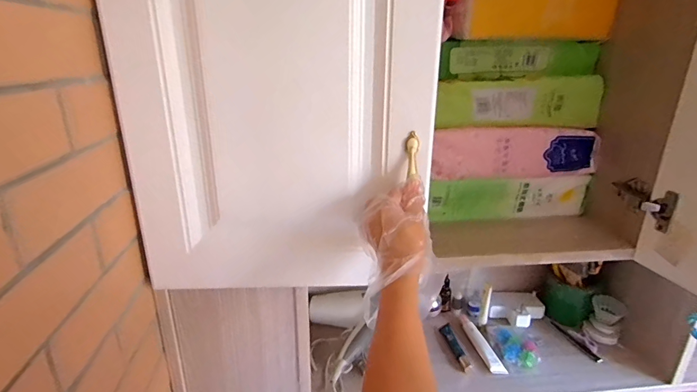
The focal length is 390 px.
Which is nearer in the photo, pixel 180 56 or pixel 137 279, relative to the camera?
pixel 180 56

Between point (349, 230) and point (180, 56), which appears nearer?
point (180, 56)

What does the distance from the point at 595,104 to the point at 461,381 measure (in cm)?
55.4

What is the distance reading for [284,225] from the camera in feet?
1.692

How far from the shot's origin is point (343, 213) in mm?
507

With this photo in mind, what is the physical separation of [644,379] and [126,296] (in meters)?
0.911

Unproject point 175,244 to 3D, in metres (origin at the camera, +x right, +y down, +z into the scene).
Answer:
(-0.227, 0.063, 0.516)

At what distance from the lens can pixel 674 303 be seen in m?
0.809

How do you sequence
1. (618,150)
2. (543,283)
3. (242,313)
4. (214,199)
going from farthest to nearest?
(543,283), (618,150), (242,313), (214,199)

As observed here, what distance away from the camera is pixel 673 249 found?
0.569 meters

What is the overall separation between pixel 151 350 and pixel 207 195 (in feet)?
0.747

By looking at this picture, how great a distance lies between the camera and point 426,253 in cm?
42.2

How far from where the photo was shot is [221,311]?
23.19 inches

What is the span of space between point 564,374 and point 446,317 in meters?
0.260

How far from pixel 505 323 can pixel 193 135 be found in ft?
2.612

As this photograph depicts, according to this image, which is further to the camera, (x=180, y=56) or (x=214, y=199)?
(x=214, y=199)

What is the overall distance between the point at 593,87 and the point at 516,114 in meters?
0.138

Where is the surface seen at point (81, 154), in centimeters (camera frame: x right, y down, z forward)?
(-27.0, -4.2, 39.9)

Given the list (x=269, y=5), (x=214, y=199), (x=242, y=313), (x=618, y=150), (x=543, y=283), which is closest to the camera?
(x=269, y=5)

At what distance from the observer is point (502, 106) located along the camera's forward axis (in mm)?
669

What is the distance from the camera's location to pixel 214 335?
604mm

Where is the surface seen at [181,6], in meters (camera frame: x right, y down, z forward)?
(-0.178, -0.203, 0.421)

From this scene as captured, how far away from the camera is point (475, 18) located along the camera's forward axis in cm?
68.5
